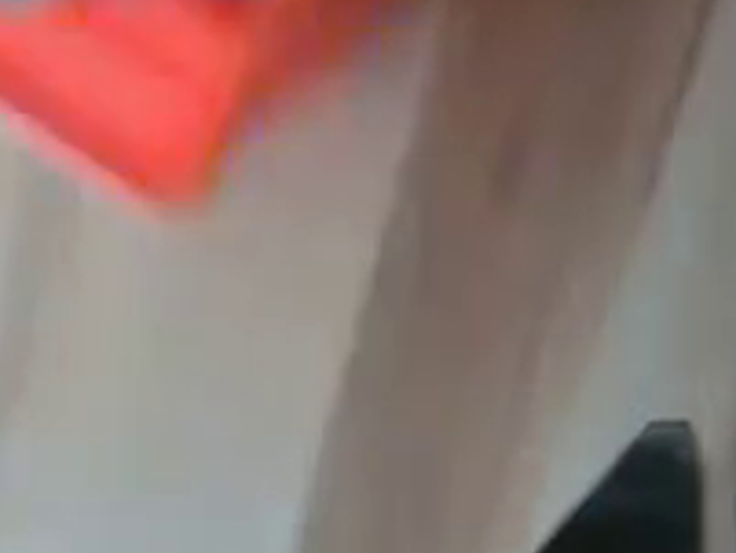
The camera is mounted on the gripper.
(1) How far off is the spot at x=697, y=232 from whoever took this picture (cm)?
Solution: About 19.5 centimetres.
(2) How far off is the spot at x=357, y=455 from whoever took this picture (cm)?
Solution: About 22.8 centimetres.
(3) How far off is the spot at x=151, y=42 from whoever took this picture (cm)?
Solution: About 18.5 centimetres.
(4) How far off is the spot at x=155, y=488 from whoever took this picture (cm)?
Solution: About 24.8 centimetres.
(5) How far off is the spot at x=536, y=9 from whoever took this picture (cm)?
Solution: About 20.0 centimetres.
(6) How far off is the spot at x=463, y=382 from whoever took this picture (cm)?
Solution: About 21.7 centimetres.
